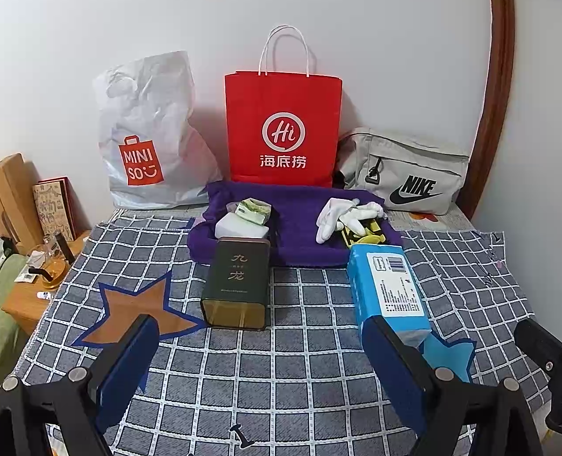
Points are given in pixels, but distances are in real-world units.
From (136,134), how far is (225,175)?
0.265 m

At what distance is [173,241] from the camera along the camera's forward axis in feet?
1.543

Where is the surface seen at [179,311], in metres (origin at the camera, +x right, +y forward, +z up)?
(-0.143, 0.352, -0.118)

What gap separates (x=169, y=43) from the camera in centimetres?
48.7

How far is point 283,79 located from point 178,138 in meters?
0.227

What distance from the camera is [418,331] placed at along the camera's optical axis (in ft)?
0.951

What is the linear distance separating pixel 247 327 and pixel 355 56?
62.0cm

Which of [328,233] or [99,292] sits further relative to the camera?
[328,233]

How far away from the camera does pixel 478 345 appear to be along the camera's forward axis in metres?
0.314

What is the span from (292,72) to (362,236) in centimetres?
40.5

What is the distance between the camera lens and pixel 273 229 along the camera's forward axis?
50.7 cm

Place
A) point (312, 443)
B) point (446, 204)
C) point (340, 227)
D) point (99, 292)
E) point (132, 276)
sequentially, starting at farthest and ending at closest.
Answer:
1. point (446, 204)
2. point (340, 227)
3. point (132, 276)
4. point (99, 292)
5. point (312, 443)

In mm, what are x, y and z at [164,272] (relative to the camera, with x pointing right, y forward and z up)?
(-192, 414, -72)

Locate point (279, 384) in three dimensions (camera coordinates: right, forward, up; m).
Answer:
(0.001, 0.281, -0.183)

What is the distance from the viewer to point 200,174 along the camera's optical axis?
1.729 ft

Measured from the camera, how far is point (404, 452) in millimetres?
204

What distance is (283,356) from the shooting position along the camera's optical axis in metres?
0.313

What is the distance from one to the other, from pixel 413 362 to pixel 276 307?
0.314m

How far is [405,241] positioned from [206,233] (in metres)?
0.387

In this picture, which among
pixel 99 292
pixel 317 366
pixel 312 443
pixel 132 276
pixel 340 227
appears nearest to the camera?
pixel 312 443

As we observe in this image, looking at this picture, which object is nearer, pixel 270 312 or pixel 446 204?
pixel 270 312

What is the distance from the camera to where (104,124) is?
1.379 feet

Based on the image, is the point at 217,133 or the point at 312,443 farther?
the point at 217,133
